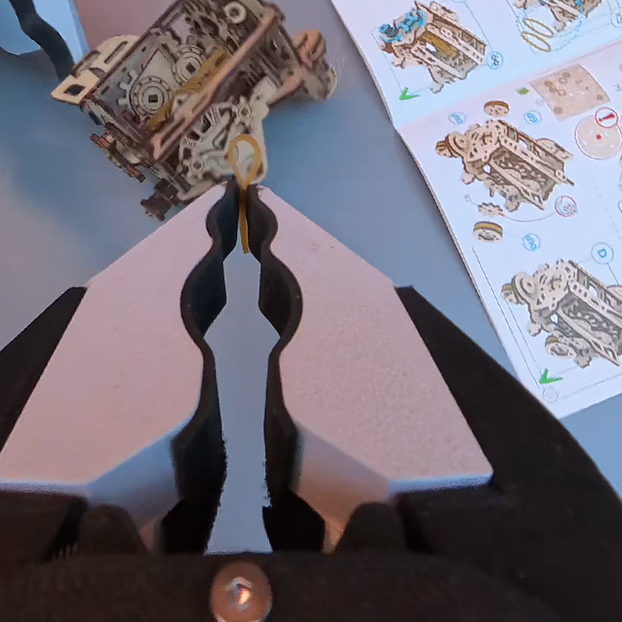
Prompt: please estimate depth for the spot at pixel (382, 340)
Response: The depth is 3.5 inches.

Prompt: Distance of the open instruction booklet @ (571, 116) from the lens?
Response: Roughly 10.2 inches from the viewpoint.

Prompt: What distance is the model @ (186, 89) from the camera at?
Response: It's roughly 7.6 inches from the lens.

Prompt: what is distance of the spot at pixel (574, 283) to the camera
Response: Close to 10.1 inches.

